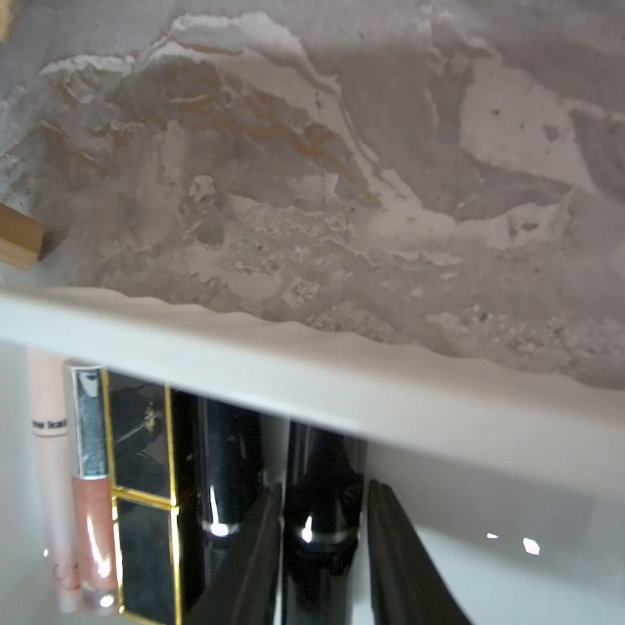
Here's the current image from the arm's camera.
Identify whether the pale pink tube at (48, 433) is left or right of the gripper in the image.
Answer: Left.
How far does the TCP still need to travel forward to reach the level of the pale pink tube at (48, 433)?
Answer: 2.2 cm.
